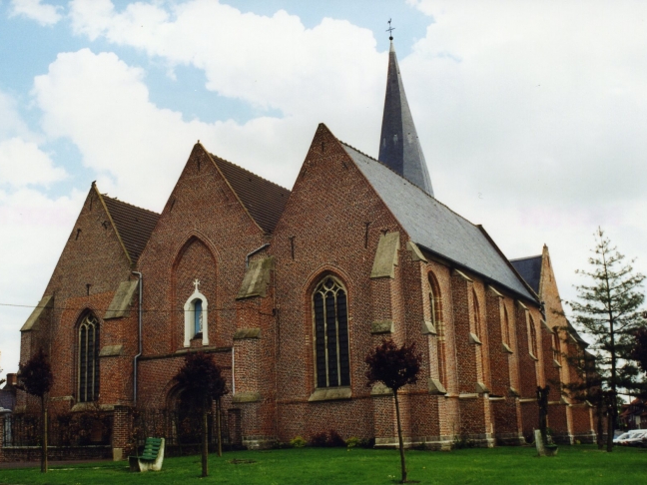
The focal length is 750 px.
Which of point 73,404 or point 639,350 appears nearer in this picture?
point 639,350

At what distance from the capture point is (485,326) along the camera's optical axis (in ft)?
114

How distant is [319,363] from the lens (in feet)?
94.4

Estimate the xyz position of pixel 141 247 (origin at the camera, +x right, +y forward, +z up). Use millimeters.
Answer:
(-8870, 36282, -267)

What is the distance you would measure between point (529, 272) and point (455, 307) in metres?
18.9

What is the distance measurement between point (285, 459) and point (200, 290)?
38.9 feet

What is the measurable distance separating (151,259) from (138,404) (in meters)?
6.42

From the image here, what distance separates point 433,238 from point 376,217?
4611 mm

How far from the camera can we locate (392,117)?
5027cm

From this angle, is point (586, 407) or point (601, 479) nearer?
point (601, 479)

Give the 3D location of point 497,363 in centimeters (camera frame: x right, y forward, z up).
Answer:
(790, 3396, -550)

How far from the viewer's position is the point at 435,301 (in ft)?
99.2

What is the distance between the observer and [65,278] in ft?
120

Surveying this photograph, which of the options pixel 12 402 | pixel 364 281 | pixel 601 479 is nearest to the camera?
pixel 601 479

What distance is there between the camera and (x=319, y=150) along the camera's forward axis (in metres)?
30.7

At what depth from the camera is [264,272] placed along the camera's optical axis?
1176 inches

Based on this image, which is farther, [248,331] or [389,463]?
[248,331]

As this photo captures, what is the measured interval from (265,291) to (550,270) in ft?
89.4

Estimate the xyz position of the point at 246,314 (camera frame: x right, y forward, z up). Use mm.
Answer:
(-2994, 28876, -2800)

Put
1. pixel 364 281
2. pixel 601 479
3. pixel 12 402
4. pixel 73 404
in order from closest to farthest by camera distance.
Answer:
pixel 601 479
pixel 364 281
pixel 73 404
pixel 12 402

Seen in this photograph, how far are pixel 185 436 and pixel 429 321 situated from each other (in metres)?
10.2

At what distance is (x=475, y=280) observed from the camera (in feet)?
114

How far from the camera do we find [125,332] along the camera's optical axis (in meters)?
32.4
